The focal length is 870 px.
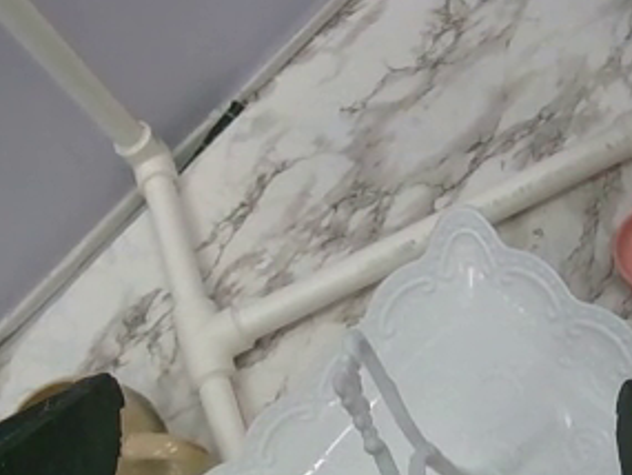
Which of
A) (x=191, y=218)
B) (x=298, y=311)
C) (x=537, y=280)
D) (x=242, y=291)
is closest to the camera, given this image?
(x=537, y=280)

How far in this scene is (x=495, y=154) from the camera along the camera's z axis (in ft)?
2.12

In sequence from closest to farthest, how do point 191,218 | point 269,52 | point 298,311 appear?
1. point 298,311
2. point 191,218
3. point 269,52

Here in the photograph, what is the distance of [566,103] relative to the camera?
0.65 meters

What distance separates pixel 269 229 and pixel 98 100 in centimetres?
15.9

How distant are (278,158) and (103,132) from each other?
0.14 meters

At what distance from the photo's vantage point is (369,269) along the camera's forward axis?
0.61 m

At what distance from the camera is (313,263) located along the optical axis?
660 mm

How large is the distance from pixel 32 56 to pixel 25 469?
58.3 centimetres

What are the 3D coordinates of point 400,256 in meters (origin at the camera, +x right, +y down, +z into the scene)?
(0.060, 0.014, 0.608)

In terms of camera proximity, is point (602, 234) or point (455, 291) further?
point (602, 234)

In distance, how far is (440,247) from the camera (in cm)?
31.4

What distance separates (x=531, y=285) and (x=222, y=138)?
49.7 cm

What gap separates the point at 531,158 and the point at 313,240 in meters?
0.17

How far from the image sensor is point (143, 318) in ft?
2.28

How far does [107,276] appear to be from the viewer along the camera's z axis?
73.0 cm

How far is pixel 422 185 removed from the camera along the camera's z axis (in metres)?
0.66

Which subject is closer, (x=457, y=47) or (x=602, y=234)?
(x=602, y=234)

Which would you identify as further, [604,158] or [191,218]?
[191,218]

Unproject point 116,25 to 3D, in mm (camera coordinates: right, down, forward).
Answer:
(-148, -159, 683)

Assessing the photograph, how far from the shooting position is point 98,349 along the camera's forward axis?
2.287ft

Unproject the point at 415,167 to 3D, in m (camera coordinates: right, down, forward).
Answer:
(0.078, -0.053, 0.669)

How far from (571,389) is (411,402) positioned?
0.179ft
